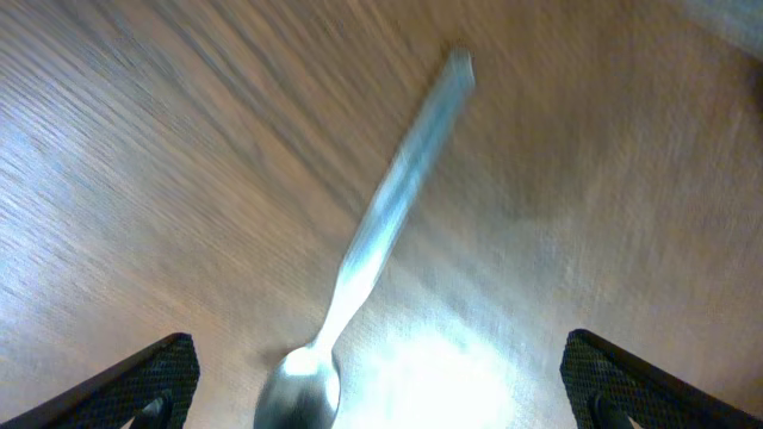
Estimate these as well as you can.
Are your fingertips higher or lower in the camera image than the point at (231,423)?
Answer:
The fingertips are higher in the camera image.
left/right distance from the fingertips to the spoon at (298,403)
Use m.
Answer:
About 0.029 m to the left.
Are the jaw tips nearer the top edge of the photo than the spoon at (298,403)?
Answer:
Yes.
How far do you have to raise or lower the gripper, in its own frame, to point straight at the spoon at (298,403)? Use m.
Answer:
Move the gripper 0.047 m down.
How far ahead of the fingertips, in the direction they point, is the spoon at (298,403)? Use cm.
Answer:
About 2.2 cm along the axis.
